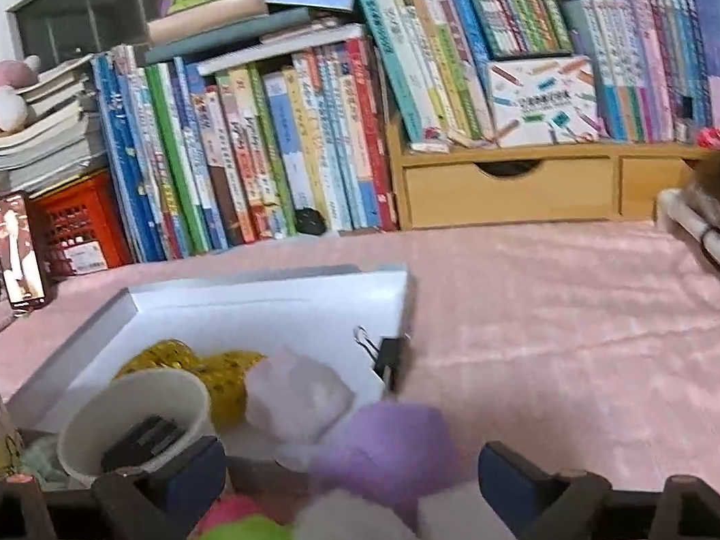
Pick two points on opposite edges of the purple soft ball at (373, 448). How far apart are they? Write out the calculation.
Physical span ≈ 6.3 cm
Endpoints: (329, 432), (456, 480)
Span in pixels = sqrt((456 - 329)^2 + (480 - 432)^2) = 136 px
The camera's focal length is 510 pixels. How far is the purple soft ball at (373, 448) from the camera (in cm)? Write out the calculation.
Depth = focal length * physical span / span in pixels = 510 * 6.3 / 136 = 23.6 cm
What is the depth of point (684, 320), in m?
0.336
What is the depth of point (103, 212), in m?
0.592
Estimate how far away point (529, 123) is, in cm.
49.7
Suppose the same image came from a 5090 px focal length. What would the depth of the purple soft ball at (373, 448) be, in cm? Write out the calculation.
Depth = focal length * physical span / span in pixels = 5090 * 6.3 / 136 = 235.8 cm
